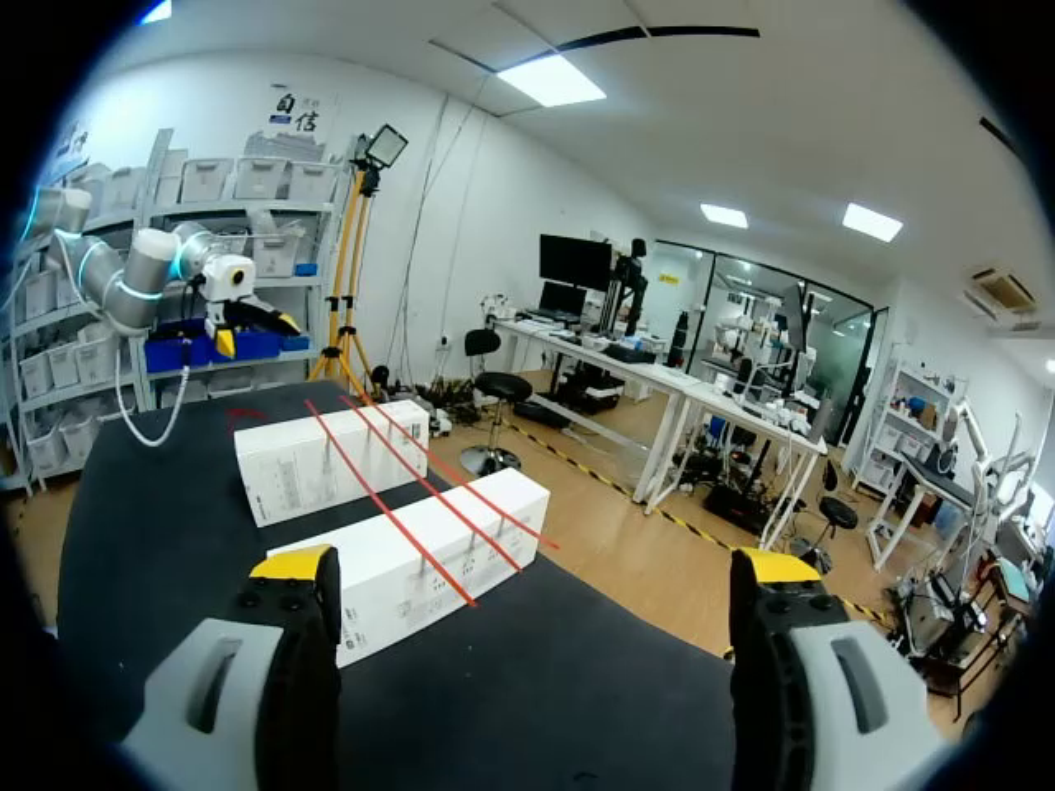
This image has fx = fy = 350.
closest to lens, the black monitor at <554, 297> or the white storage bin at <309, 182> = white storage bin
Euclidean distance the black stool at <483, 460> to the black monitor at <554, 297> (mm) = 1348
